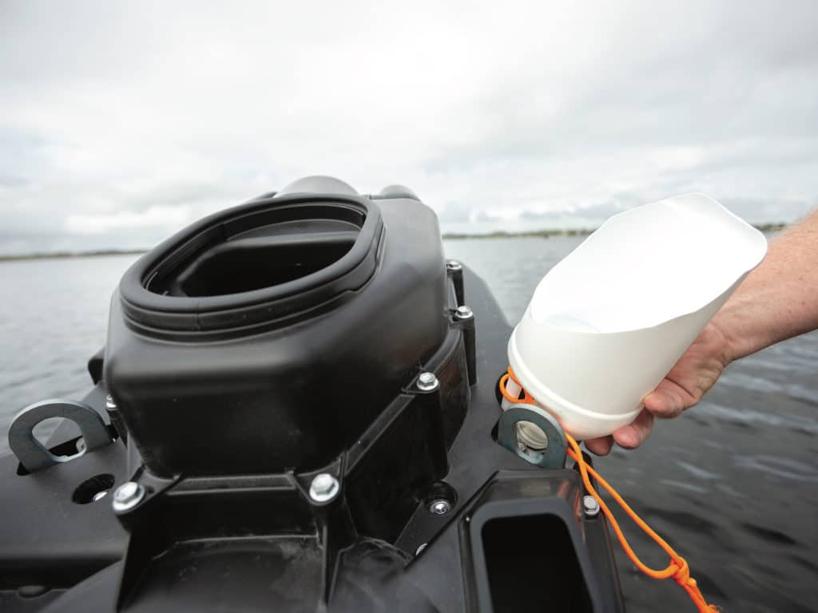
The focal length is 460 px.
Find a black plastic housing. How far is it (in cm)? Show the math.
Position in the image: (274, 332)
Opposite edges: (120, 410), (441, 246)
Apparent size = √((441 − 120)² + (410 − 246)²) = 360 px
Actual size ≈ 23.4 cm
Distance from the camera = focal length × actual size / apparent size = 460 × 23.4 / 360 = 29.9 cm
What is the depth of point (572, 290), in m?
0.453
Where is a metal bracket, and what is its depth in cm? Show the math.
Position in the image: (45, 411)
Opposite edges: (8, 442), (103, 421)
Apparent size = √((103 − 8)² + (442 − 421)²) = 97 px
Actual size ≈ 7.8 cm
Distance from the camera = focal length × actual size / apparent size = 460 × 7.8 / 97 = 37.0 cm
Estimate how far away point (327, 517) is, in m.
0.284
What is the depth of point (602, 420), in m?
0.371
